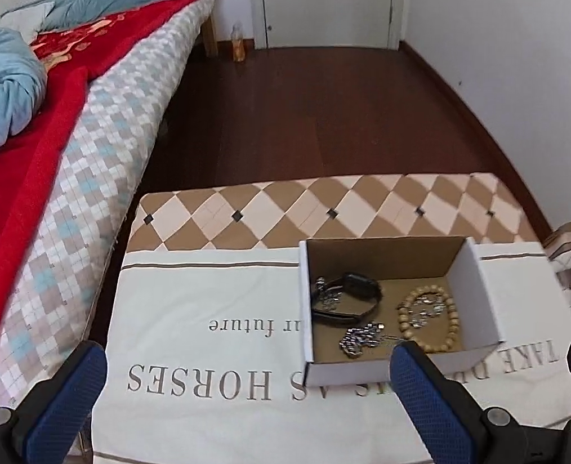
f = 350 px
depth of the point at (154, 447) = 26 cm.
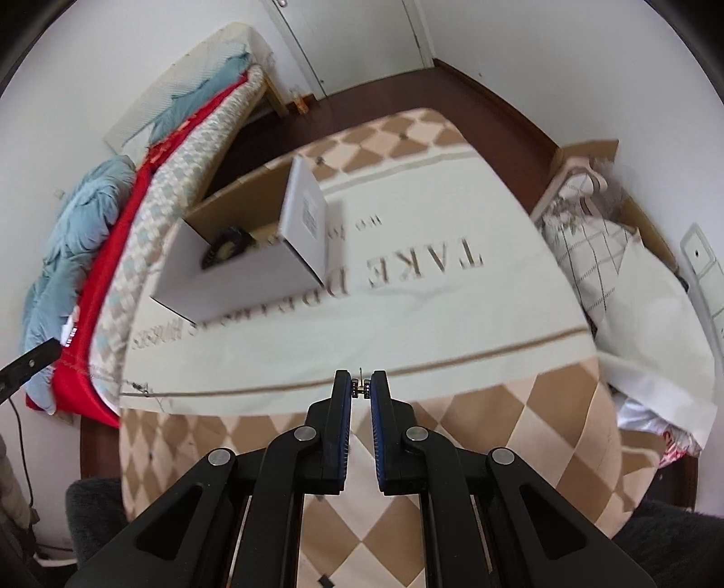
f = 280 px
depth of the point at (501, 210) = 22 cm.
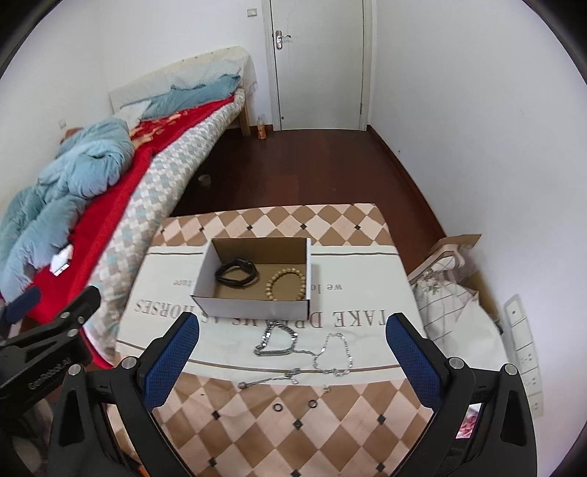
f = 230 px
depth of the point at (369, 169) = 150 cm.
